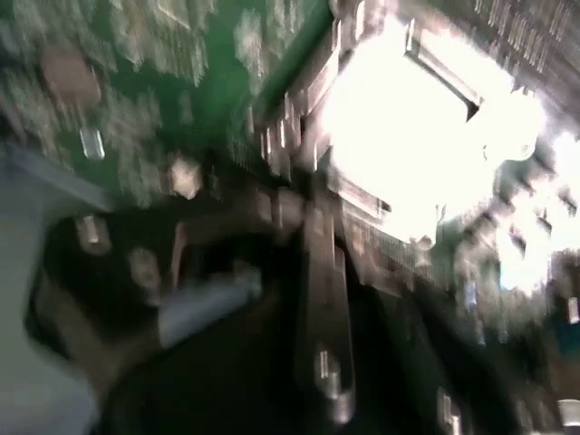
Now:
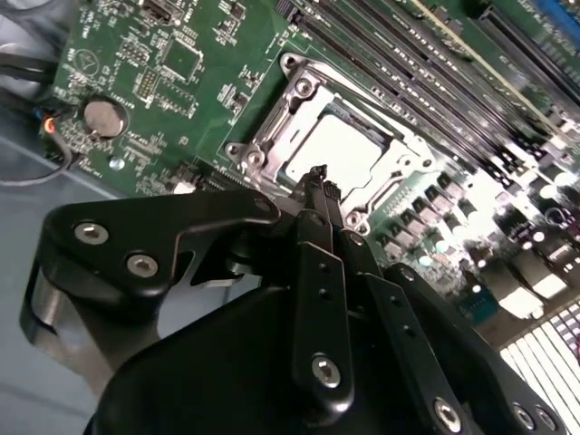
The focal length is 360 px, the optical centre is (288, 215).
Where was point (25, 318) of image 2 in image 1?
on the gripper
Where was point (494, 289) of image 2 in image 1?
out of view
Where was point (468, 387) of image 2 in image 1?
on the gripper
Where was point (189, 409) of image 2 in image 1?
on the gripper
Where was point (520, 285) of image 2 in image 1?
out of view
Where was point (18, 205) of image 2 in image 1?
out of view
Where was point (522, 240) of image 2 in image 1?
out of view
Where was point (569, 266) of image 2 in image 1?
out of view
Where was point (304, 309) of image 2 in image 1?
on the gripper
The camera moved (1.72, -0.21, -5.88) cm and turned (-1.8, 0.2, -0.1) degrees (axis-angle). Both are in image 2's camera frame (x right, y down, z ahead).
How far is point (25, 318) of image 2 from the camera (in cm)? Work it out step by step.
In image 1: it moves with the camera, so can't triangulate
Estimated depth ≈ 7.9 cm
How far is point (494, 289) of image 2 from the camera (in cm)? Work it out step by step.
In image 1: out of view, so can't triangulate
Estimated depth ≈ 22.9 cm
